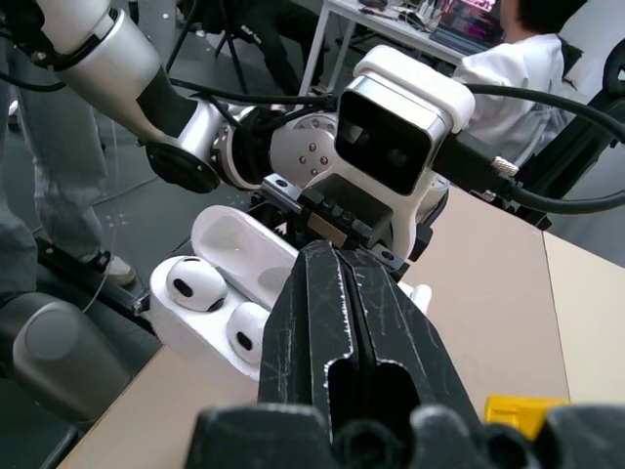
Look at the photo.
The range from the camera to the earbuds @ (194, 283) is 12.6cm.
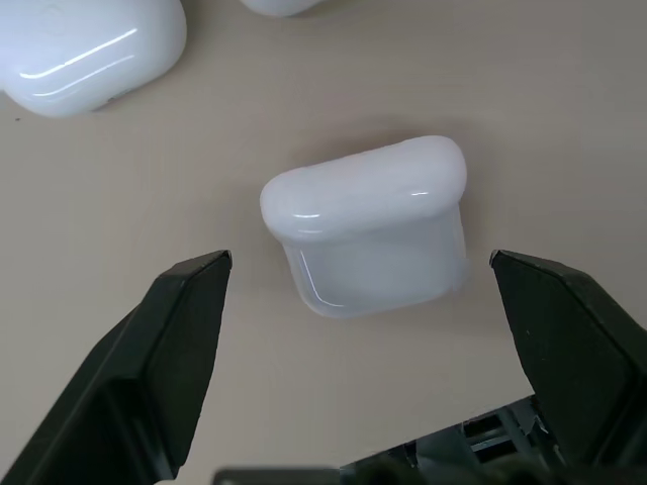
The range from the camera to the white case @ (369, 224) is 9.6cm.
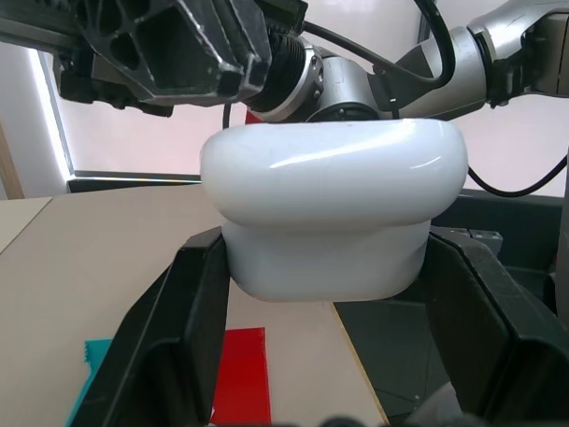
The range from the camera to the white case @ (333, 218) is 7.2cm.
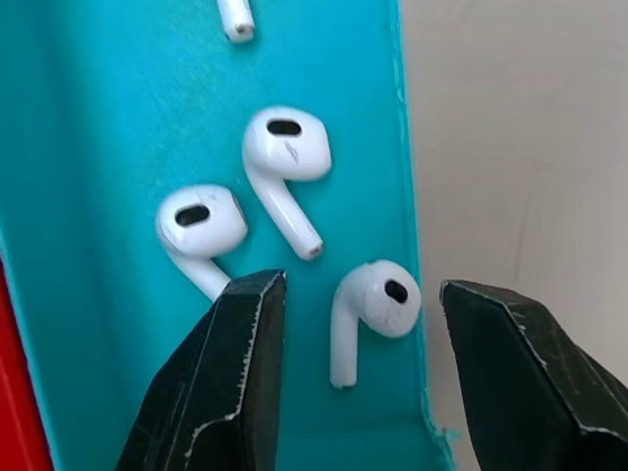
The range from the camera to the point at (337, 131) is 11.6cm.
